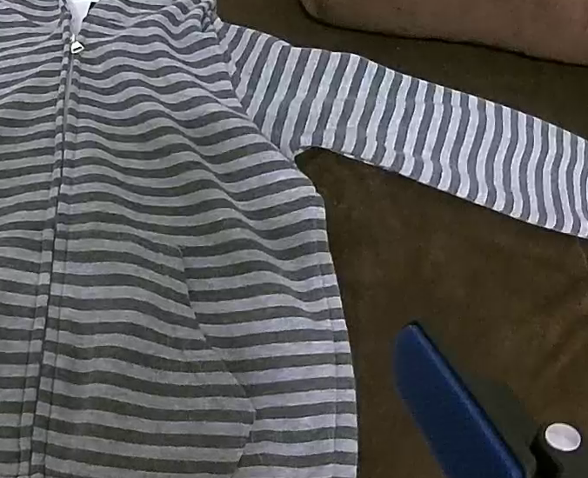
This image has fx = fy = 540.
### Tell me the distance from the viewpoint to the striped hoodie at (x=83, y=219).
0.381m.

### which is nearer, the spot at (x=109, y=368) or the spot at (x=357, y=299)
The spot at (x=109, y=368).

### Along the viewing direction, how far away is the spot at (x=414, y=16)?
0.493m.

### What's the range from the camera to the spot at (x=36, y=182)?
0.387m.

### Which object has the greater depth, the spot at (x=330, y=243) or the spot at (x=62, y=396)?
The spot at (x=330, y=243).

### Need depth of the spot at (x=364, y=137) from the camera.
0.456m.

